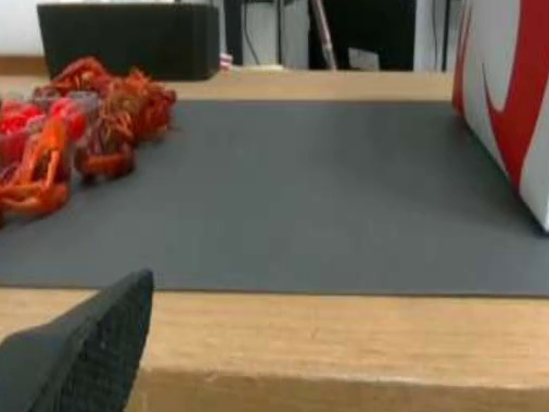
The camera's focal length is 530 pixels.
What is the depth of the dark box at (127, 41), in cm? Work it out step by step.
Actual size ≈ 23.8 cm
Edge pixels: (42, 41), (218, 41)
Apparent size = 218 - 42 = 176 px
Depth = focal length · actual size / apparent size = 530 · 23.8 / 176 = 71.7 cm
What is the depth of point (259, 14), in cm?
180.6
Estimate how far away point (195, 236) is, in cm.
30.1
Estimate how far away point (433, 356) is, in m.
0.204
